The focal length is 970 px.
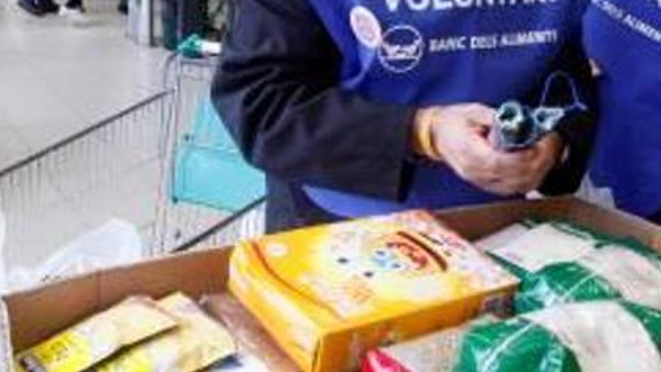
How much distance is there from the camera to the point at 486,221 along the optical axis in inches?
46.0

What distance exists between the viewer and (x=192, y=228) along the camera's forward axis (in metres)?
3.37

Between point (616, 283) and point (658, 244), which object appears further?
point (658, 244)

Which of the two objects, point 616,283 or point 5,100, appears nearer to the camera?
point 616,283

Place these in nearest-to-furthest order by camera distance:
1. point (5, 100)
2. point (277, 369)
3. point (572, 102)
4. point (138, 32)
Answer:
point (277, 369) → point (572, 102) → point (5, 100) → point (138, 32)

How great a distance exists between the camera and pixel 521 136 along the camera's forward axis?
1.04 metres

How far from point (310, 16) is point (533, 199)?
369mm

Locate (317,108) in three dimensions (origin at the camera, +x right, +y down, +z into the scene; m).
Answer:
(-0.01, -0.10, 1.23)

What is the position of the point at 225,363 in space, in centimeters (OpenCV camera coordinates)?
(-9, 15, 89)

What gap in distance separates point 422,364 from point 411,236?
207 millimetres

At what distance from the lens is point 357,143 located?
1204mm

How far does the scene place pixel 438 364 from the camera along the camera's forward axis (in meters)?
0.85

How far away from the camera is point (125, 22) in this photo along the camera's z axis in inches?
357

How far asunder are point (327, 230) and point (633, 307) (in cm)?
33

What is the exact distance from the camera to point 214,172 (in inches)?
97.0

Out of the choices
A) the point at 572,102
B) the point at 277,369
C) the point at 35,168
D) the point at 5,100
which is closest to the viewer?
the point at 277,369

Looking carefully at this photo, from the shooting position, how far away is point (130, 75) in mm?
6961

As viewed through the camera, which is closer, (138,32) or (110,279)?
(110,279)

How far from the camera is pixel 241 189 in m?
2.46

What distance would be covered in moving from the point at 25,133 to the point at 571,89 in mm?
4501

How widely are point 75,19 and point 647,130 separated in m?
8.03

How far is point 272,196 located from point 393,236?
0.50 m

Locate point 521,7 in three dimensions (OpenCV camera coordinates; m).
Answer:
(0.26, -0.24, 1.30)
